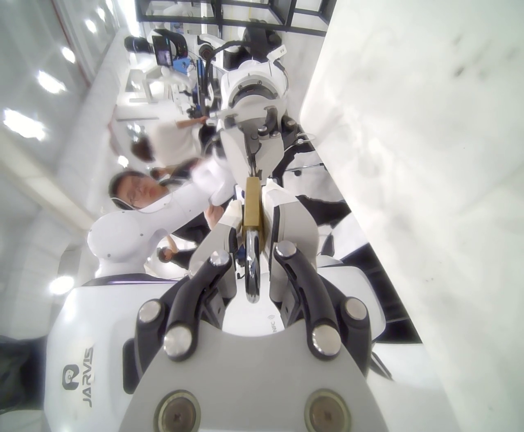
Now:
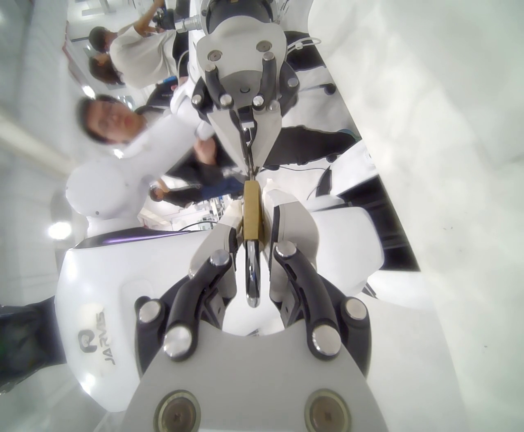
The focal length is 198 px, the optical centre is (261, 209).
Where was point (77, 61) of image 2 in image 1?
[118, 137]
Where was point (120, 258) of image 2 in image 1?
[121, 298]
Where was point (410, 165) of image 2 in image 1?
[386, 222]
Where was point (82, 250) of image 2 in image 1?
[86, 288]
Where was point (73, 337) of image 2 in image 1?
[57, 372]
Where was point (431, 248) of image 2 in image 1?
[419, 302]
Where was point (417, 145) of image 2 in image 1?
[388, 205]
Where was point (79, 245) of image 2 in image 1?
[85, 284]
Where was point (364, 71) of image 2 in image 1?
[342, 151]
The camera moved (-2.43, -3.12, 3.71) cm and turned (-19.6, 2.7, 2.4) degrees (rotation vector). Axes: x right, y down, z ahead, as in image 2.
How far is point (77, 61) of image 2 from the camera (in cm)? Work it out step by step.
Same point in image 1: (118, 137)
Lens distortion: too large to triangulate
Estimated depth ≈ 358.4 cm
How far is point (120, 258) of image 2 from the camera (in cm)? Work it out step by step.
Same point in image 1: (121, 298)
Lens distortion: too large to triangulate
Estimated depth ≈ 29.3 cm
